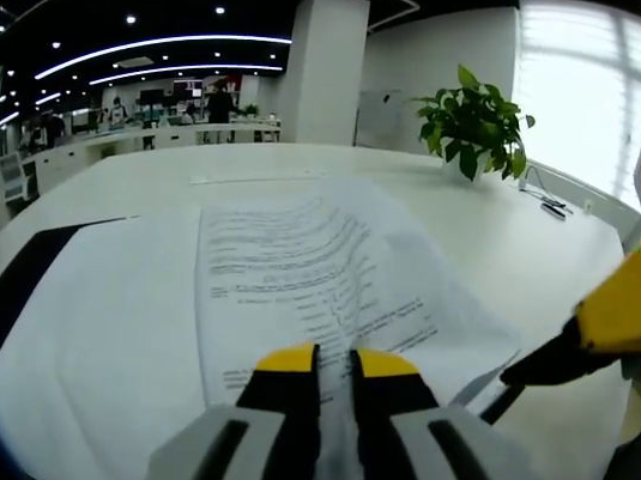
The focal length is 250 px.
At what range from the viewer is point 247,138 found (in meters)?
4.411

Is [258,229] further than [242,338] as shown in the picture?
Yes

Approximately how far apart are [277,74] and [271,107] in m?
0.951

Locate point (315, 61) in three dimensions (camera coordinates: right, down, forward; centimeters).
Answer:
(-8.2, -193.2, 224.3)

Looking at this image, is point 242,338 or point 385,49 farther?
point 385,49

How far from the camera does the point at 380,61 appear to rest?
304.2 centimetres

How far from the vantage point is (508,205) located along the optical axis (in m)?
0.509

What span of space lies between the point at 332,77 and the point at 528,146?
217.3cm

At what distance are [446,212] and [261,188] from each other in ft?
0.999

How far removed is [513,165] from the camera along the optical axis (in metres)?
0.600

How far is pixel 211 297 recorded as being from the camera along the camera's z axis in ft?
0.488

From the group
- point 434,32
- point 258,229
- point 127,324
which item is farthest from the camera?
point 434,32

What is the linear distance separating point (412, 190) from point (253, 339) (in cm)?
44.3

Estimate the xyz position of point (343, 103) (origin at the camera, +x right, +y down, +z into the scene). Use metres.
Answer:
(0.248, -1.593, 2.632)

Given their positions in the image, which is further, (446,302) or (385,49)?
(385,49)

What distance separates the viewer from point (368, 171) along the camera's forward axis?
0.604 m

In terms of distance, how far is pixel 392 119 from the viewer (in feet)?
9.514

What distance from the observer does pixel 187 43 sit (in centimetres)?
371.4

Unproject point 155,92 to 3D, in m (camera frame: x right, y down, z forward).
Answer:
(-3.587, -3.066, 3.817)

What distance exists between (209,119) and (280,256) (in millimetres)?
4572

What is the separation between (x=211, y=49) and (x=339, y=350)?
22.597 ft

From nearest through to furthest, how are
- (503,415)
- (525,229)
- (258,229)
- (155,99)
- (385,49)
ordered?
(503,415) → (258,229) → (525,229) → (385,49) → (155,99)

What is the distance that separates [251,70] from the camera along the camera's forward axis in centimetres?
554.0
